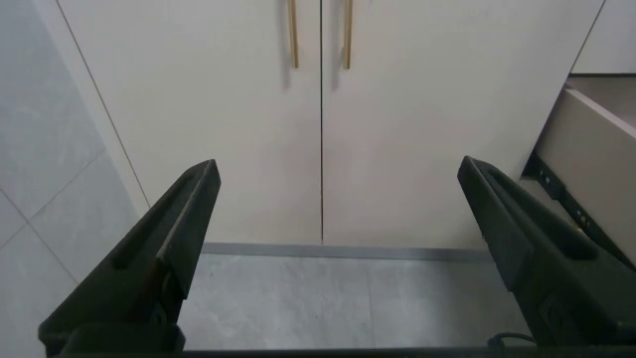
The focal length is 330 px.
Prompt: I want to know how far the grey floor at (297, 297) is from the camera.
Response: 80.3 centimetres

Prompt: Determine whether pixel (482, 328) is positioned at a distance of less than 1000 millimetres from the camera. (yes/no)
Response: Yes

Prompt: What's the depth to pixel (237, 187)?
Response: 69.4 centimetres

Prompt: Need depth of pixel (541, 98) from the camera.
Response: 54.4 centimetres

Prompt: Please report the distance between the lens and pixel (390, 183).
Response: 67.2 centimetres

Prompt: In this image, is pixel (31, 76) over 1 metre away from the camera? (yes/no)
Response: No

